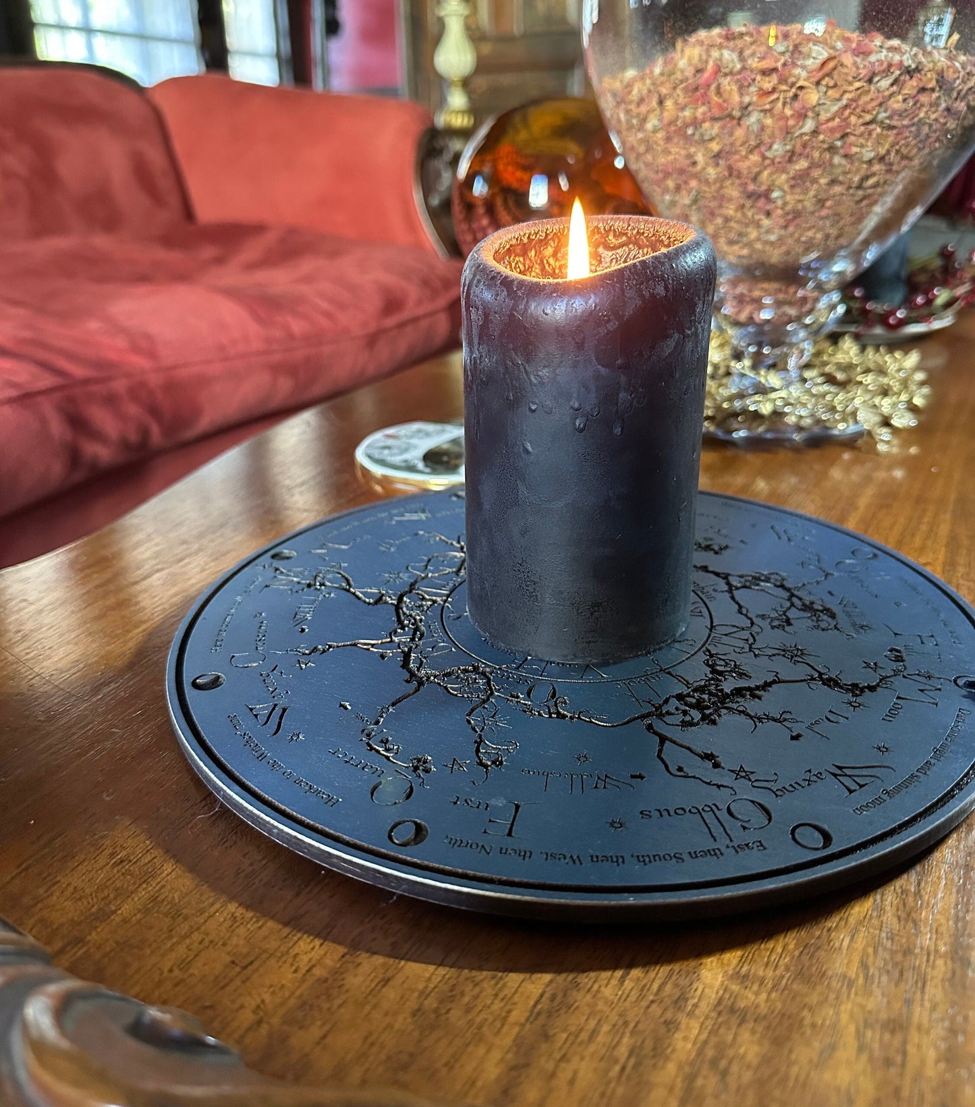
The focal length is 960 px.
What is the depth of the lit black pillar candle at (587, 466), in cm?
40.1
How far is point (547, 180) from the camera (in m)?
0.915
